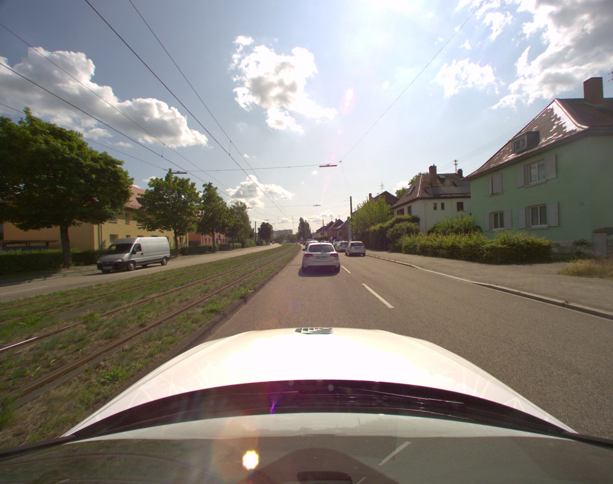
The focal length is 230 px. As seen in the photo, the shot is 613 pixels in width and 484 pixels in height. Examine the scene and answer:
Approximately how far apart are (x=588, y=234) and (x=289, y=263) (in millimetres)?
17361

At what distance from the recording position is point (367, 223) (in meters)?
43.3

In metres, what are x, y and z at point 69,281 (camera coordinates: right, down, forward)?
(-12.47, 2.08, 11.84)

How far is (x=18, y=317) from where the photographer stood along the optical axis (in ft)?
15.4

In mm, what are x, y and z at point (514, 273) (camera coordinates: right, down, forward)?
(8159, 1314, 9179)

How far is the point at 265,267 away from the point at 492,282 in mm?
9608

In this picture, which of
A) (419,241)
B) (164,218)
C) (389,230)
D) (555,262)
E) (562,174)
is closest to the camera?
(555,262)

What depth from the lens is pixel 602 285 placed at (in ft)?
21.4

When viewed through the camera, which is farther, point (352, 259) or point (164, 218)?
point (164, 218)

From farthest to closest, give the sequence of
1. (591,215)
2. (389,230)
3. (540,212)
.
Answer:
(389,230) > (540,212) > (591,215)

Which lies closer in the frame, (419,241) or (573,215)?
(573,215)

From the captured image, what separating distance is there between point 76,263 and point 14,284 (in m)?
11.2

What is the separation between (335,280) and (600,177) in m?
16.2

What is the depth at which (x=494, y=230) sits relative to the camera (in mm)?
19164

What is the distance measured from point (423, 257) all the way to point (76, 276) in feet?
79.4

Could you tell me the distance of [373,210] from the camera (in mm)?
40678

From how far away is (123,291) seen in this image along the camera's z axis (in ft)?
22.3

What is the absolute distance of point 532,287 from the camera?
6.70 meters

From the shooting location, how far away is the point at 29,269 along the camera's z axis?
1632 cm

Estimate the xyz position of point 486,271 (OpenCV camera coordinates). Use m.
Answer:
(7.63, 1.33, 9.96)

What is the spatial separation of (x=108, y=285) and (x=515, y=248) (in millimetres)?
18530

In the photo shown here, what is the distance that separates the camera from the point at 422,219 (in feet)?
103

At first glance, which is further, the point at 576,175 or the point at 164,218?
the point at 164,218
